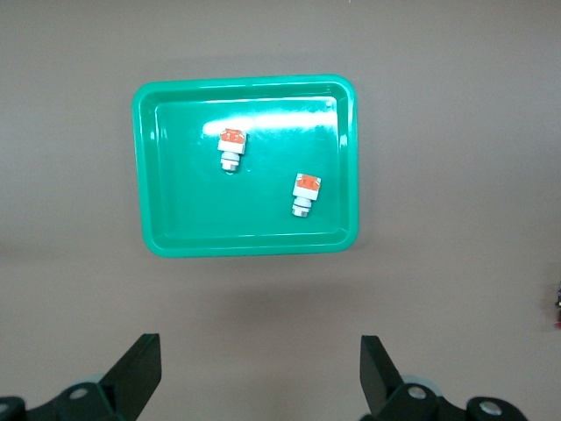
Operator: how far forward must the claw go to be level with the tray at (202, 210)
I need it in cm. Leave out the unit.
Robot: 38.5
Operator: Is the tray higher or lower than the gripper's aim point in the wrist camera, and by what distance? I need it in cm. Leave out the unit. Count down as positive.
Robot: -3.5
